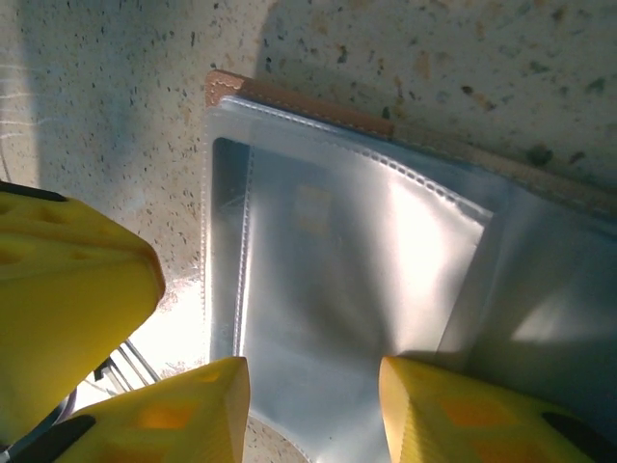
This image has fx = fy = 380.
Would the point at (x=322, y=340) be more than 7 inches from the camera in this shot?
no
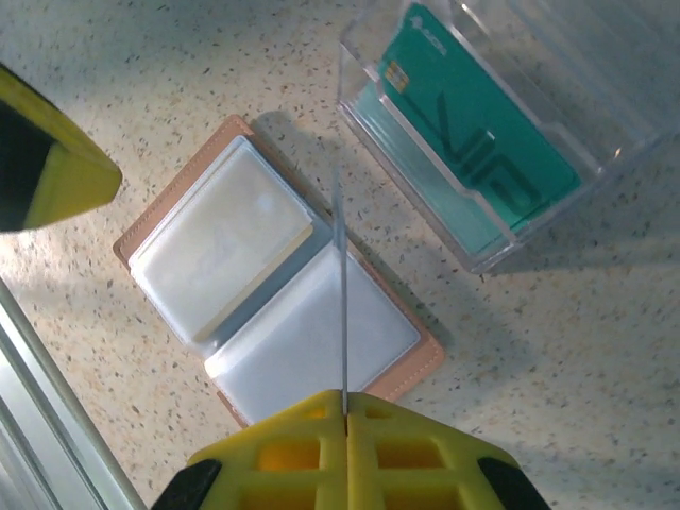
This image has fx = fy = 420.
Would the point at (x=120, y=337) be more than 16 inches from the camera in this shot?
no
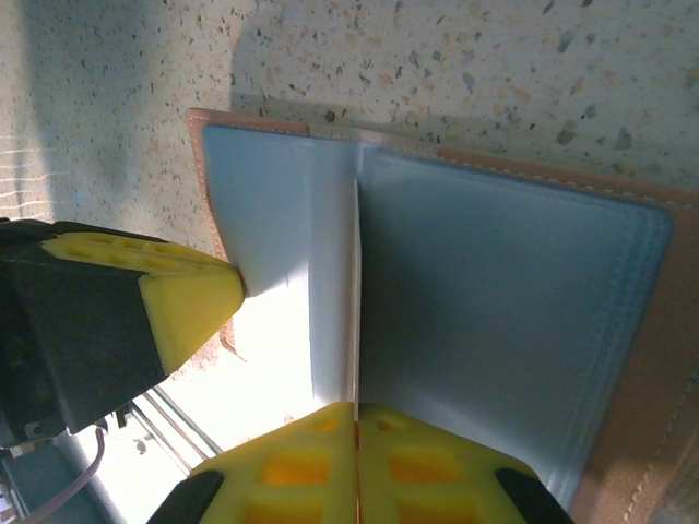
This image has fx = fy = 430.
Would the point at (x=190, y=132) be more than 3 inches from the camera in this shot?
yes
